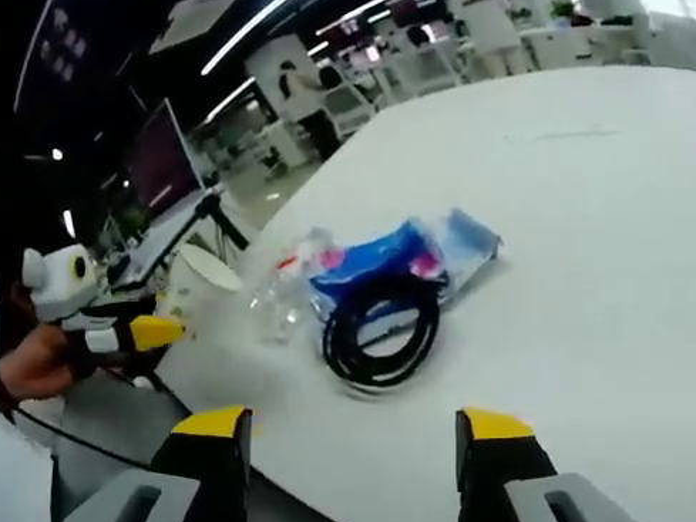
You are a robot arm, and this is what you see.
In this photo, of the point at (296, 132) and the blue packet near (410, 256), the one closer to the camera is the blue packet near (410, 256).
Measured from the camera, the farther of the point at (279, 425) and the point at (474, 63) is the point at (474, 63).
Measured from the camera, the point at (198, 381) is 1.2 ft away.
